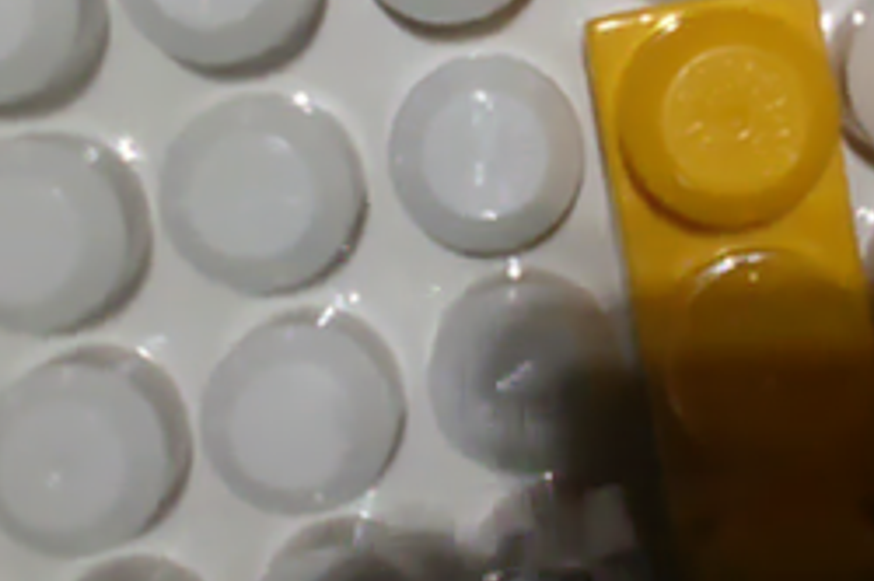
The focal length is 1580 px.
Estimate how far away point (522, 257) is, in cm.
22.2
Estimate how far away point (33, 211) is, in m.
0.21
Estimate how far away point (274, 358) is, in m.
0.22
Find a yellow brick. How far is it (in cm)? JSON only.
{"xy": [711, 68], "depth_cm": 20.5}
